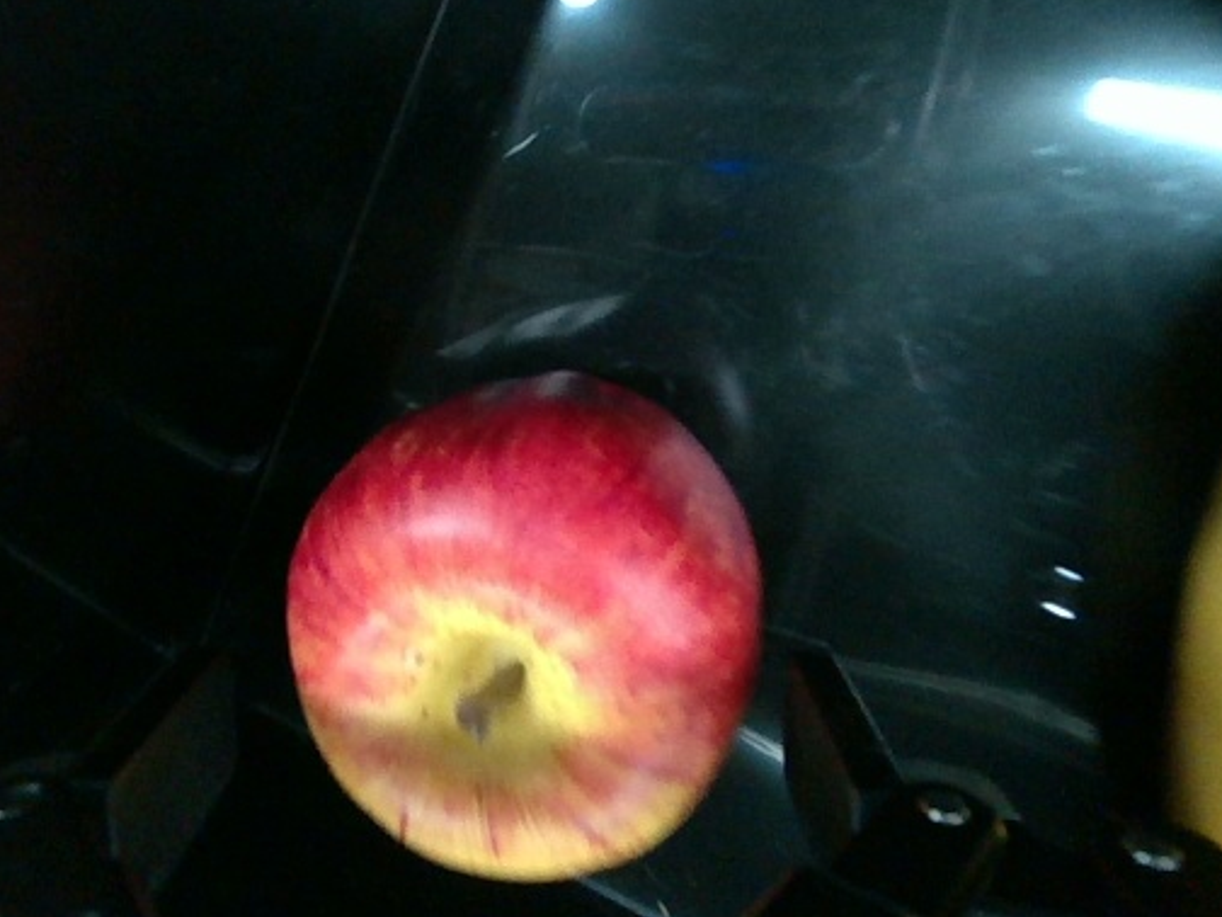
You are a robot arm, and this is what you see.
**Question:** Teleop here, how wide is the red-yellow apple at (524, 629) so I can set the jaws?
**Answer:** Best guess: 6.8 centimeters.

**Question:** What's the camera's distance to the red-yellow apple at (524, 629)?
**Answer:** Close to 12.1 centimeters.

